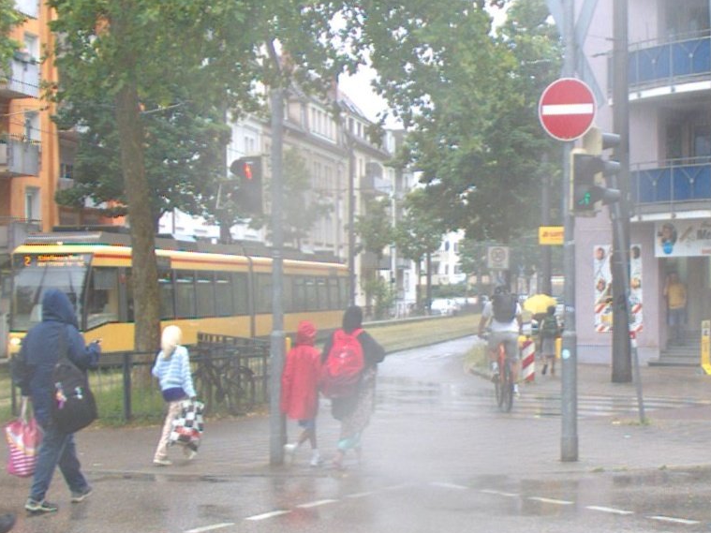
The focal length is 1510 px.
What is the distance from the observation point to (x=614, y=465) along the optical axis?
1450 cm

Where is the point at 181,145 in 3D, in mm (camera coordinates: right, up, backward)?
(-6448, 4305, -57531)

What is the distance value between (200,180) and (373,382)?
3998cm

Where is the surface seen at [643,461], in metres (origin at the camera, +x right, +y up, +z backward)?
(2.83, -1.83, -14.69)

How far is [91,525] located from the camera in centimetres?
1111

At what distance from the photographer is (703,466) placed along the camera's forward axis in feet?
47.9

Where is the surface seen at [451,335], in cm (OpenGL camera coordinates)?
(97, -66, -1514)

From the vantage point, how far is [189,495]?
15.5 metres

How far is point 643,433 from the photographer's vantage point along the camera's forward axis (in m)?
17.4

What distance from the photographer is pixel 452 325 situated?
596 inches

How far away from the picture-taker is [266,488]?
13.3 metres

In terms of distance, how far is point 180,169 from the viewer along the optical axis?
5419cm

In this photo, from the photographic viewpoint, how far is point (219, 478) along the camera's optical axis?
1487 centimetres
